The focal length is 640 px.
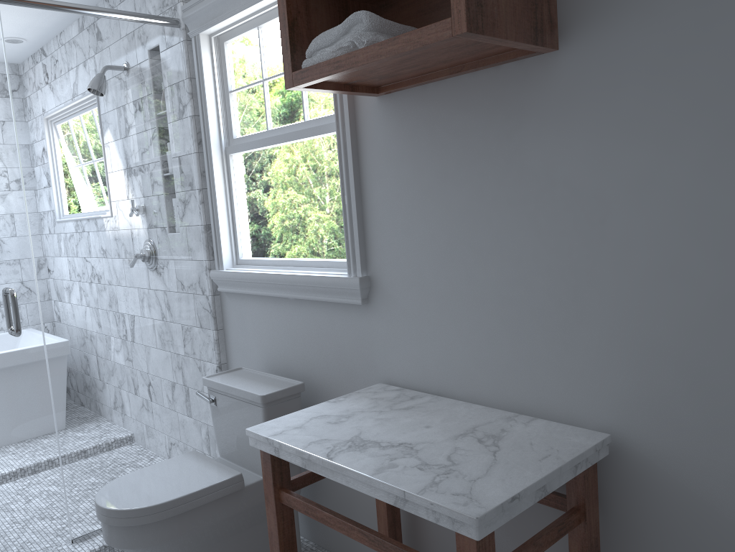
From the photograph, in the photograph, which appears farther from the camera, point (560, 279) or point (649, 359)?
point (560, 279)

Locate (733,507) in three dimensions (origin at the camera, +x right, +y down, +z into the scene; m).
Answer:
(0.80, 0.51, 1.39)

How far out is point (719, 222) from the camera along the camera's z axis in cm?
134

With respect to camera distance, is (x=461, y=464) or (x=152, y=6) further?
(x=152, y=6)

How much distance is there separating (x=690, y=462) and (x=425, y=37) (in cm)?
113

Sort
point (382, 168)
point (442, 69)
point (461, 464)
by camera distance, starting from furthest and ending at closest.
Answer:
point (382, 168)
point (442, 69)
point (461, 464)

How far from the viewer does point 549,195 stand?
1624mm

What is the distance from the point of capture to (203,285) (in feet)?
18.2

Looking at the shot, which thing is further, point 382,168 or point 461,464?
point 382,168

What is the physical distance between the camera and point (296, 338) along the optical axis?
2.54m

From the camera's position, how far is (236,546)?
233 centimetres

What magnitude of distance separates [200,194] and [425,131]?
1.34 m

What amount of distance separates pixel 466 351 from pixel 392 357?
12.6 inches

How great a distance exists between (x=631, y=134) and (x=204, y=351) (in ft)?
14.8

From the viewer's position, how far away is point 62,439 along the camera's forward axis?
5202mm

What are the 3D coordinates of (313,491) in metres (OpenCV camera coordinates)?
(-0.22, 0.88, 2.59)

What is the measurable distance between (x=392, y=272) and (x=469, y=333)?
1.14ft

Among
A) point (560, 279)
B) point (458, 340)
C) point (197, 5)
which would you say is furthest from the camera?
point (197, 5)

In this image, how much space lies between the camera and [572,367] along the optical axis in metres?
1.64

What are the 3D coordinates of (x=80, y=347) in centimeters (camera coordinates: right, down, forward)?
(-268, 67, 593)

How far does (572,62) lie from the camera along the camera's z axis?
153cm

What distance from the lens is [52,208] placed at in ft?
20.9

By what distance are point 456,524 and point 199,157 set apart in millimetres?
2107
